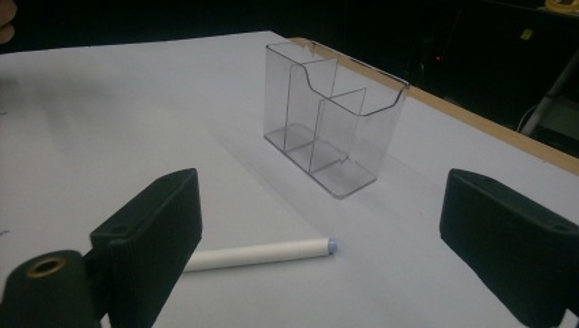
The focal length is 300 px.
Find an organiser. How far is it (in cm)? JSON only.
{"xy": [335, 99], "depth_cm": 25.4}
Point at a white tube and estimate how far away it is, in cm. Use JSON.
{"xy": [208, 260], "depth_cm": 19.8}
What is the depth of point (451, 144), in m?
0.370
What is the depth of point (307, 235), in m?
0.234
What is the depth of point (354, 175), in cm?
26.1
